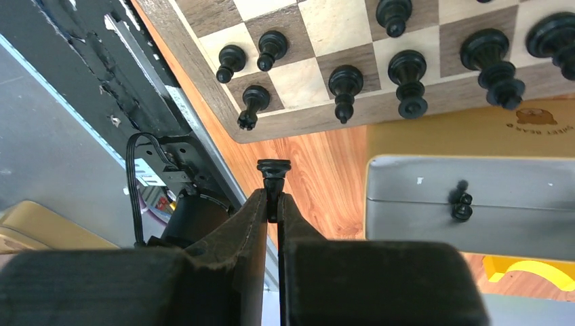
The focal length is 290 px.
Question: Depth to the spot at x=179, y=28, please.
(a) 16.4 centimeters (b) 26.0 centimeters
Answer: (a)

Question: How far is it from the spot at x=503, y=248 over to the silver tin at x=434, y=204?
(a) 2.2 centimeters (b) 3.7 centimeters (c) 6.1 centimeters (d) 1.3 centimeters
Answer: (c)

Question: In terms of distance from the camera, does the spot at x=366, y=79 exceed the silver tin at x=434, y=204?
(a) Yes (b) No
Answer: (b)

